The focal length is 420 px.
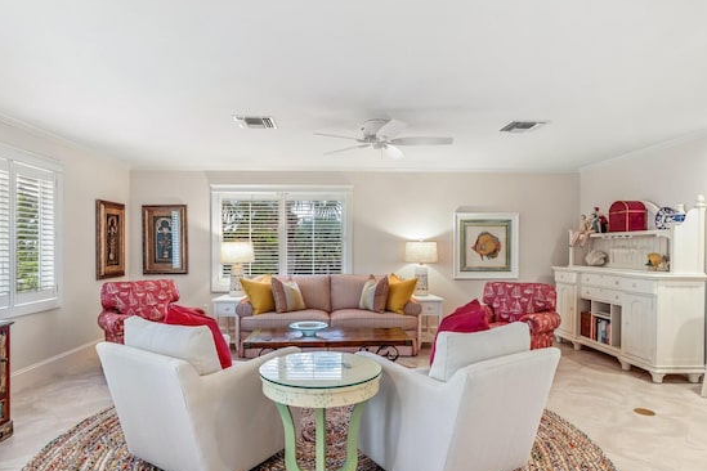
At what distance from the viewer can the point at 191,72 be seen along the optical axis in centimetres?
273

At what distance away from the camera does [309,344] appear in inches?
143

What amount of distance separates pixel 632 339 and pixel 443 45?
3853 mm

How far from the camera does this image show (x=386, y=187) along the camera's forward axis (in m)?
6.05

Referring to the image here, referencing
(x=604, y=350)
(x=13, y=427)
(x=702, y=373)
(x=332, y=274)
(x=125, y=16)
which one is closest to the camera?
(x=125, y=16)

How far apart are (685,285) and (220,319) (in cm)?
538

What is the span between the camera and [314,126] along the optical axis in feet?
12.9

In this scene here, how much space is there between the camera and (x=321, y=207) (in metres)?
6.01

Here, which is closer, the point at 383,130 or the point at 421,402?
the point at 421,402

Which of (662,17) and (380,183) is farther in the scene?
(380,183)

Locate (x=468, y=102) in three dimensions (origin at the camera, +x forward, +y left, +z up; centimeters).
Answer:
(331, -87, 102)

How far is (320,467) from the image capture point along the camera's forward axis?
210 cm

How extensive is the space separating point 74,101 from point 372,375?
305cm

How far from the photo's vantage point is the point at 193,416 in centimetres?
204

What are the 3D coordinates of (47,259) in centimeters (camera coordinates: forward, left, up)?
(420, 309, -24)

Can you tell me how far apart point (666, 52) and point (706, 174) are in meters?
2.40

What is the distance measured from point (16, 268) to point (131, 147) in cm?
170

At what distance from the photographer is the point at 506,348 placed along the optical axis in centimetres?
224

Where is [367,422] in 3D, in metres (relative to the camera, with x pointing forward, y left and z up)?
(2.53, -0.08, -1.13)

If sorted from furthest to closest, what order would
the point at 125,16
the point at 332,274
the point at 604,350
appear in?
the point at 332,274 → the point at 604,350 → the point at 125,16

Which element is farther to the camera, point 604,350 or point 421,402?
point 604,350

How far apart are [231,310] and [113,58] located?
336 cm

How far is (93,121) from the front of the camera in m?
3.78
